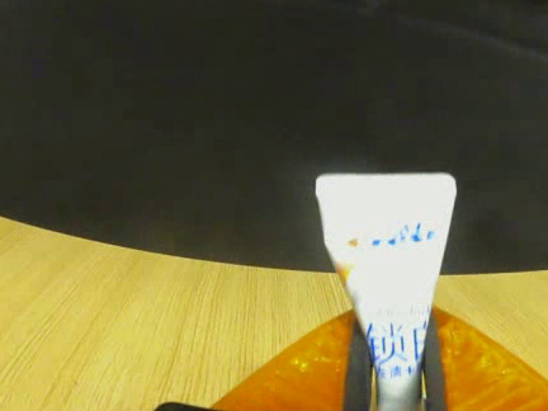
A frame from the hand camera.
| camera-to-pixel (169, 204) distance | 17.2 in |
| measured depth of pixel (322, 107) | 14.3 in |
| pixel (401, 235) distance from lens | 4.2 in |
| pixel (497, 222) distance from pixel (464, 378) | 16.2 in |
| pixel (293, 311) range from camera | 16.8 in |
| z offset pixel (543, 55) from pixel (464, 378) | 8.9 in |
| estimated depth of pixel (497, 222) | 17.1 in |
